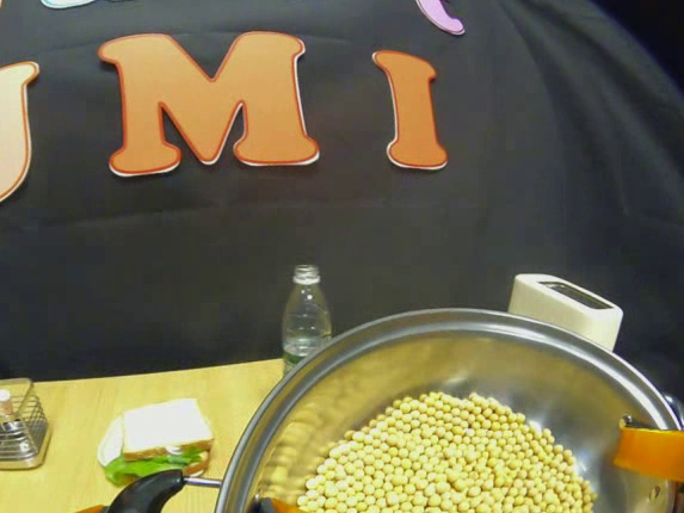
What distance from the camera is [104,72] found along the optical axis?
0.504 meters

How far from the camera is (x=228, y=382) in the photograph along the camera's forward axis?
0.562m

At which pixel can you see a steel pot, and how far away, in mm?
(444, 356), 214 mm

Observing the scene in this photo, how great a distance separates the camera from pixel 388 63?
666mm

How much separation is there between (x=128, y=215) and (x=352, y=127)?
17.63 inches

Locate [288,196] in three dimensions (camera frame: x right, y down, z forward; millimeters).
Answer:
(-91, -123, 682)

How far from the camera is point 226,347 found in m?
0.716

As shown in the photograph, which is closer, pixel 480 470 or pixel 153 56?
pixel 480 470

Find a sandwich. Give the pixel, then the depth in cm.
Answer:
(159, 434), 35.5 cm

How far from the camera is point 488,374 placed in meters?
0.222

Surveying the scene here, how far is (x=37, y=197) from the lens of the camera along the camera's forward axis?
20.15 inches

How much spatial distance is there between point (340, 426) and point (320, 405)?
29 mm

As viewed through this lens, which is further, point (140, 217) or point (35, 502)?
point (140, 217)

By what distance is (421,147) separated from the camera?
0.741 m

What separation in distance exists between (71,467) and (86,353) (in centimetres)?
36.6

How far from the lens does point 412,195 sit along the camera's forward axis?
76.5cm

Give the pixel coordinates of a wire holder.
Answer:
(8, 426)

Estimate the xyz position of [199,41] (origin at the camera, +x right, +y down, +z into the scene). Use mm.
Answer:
(-194, -450, 558)

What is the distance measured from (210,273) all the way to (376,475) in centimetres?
57.7

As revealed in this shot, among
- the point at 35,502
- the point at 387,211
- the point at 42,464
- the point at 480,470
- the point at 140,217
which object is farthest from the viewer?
the point at 387,211
